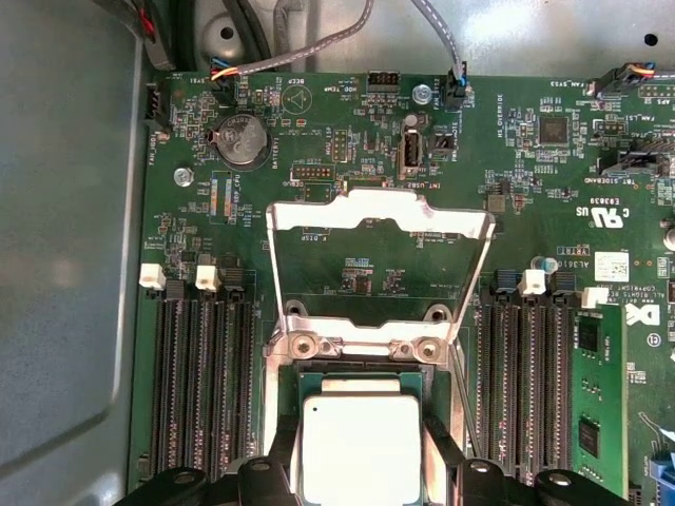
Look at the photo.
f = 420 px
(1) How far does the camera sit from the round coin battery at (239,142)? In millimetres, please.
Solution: 162 millimetres
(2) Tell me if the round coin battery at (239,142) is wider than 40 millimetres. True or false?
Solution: False
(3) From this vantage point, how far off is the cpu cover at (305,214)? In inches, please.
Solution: 6.4 inches
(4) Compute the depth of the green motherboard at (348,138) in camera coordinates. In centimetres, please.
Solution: 16.6 centimetres
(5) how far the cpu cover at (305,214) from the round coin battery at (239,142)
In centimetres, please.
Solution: 3.8 centimetres
